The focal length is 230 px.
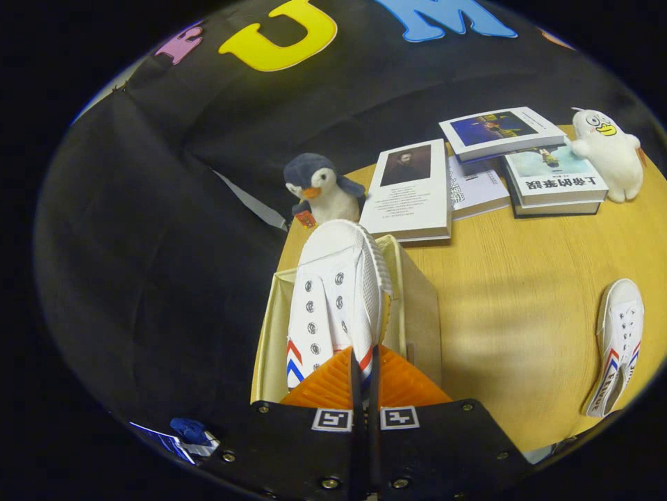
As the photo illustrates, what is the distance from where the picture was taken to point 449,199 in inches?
13.94

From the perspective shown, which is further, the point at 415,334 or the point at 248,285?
the point at 248,285

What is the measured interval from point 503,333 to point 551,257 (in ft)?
0.513

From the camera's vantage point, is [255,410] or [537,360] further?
[537,360]

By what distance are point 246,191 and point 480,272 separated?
101.6 centimetres

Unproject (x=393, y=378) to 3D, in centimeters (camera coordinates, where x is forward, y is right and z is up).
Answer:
(9.3, 2.7, -7.3)

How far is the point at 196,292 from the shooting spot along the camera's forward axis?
78.1cm

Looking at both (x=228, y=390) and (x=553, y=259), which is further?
(x=228, y=390)

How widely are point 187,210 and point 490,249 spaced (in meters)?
1.005

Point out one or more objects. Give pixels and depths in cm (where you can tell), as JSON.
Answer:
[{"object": "open cream storage box", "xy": [418, 307], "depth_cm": 22.4}, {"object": "penguin plush", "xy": [322, 189], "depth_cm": 43.0}, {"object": "white canvas shoe", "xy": [334, 299], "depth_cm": 14.9}, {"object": "white duck plush", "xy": [610, 154]}, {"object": "round wooden table", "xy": [524, 307], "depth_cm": 23.1}]

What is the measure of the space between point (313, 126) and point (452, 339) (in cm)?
75.9

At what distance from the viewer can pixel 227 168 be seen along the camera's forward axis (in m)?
0.877

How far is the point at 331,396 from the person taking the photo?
0.272 feet

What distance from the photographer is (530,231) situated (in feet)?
0.885

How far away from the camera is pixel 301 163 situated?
40.6 centimetres

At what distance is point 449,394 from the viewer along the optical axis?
0.238 metres

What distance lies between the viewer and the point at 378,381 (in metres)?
0.090

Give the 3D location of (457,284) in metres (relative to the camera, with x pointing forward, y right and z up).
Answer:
(0.322, 0.197, -0.063)
